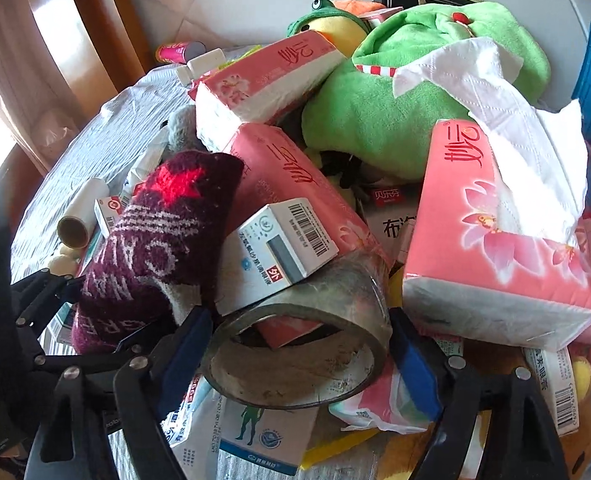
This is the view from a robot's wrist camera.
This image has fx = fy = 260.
depth reading for pixel <248, 455> ... 0.12 metres.
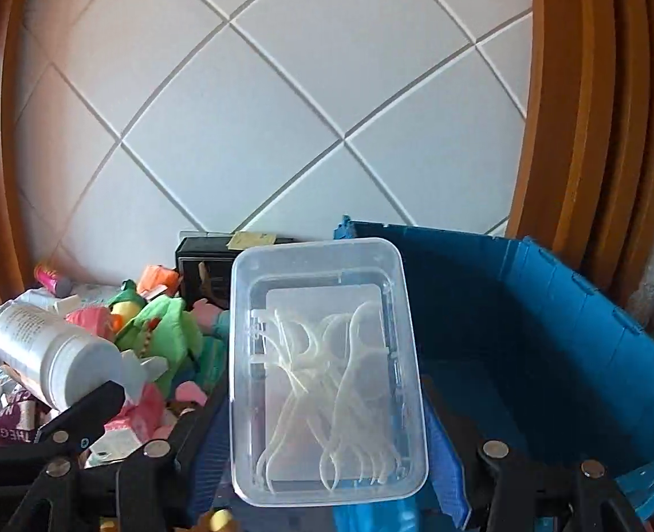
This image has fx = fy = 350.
depth reading for pixel <287, 210> ... 0.87 metres.
